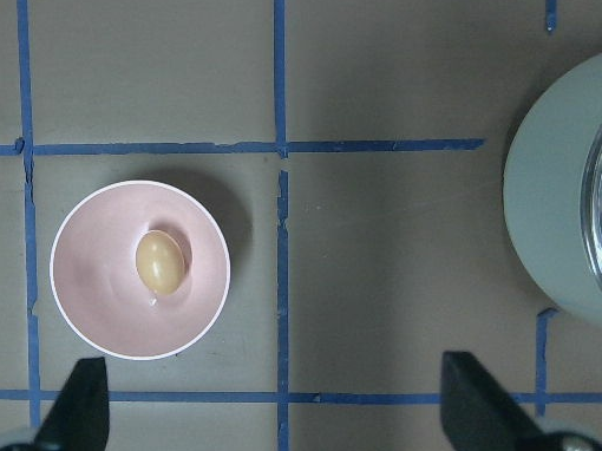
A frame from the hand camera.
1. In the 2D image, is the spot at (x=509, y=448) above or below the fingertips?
below
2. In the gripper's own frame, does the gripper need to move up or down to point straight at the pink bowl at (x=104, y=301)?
down
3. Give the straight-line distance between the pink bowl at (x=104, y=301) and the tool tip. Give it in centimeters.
35.6
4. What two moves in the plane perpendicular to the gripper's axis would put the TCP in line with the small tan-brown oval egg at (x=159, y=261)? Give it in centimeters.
left by 7.4 / down by 5.5
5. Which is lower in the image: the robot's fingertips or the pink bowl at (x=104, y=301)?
the robot's fingertips
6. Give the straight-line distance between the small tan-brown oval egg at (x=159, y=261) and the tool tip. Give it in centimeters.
33.0
